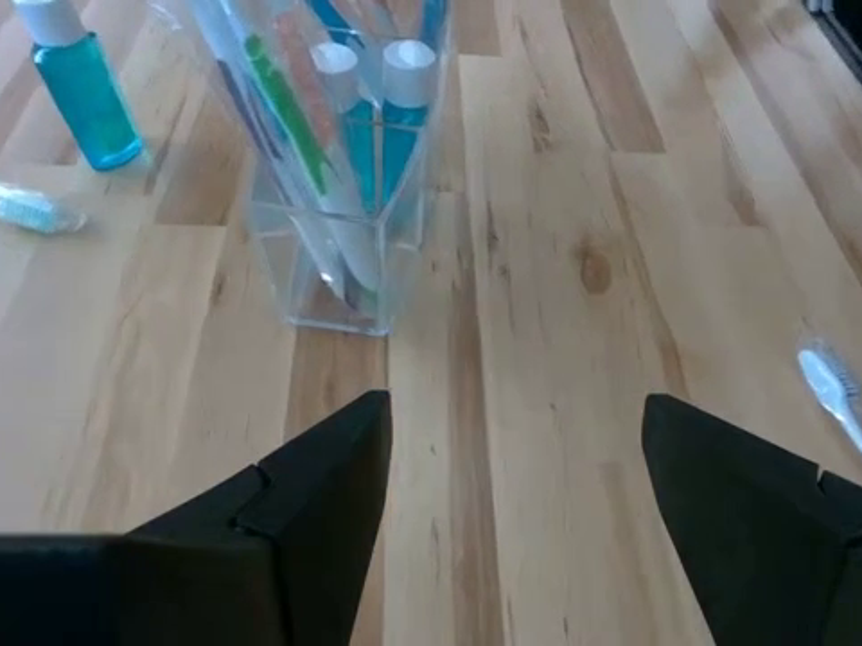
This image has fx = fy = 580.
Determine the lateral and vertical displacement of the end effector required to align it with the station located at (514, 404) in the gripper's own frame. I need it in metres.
right by 0.010; down by 0.069

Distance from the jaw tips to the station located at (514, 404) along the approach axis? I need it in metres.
0.143

